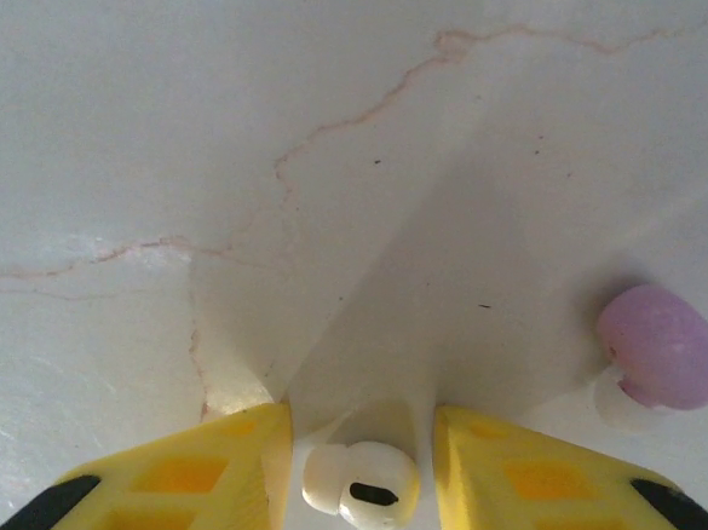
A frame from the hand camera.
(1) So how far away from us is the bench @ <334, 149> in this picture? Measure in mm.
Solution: 67 mm
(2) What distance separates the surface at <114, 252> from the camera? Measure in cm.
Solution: 7.5 cm
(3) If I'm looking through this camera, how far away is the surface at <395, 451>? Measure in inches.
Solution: 3.6 in
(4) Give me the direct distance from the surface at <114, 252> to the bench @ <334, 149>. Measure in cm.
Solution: 3.9 cm
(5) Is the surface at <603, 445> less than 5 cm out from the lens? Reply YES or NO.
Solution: NO
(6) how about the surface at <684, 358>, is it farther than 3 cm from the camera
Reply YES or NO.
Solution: YES
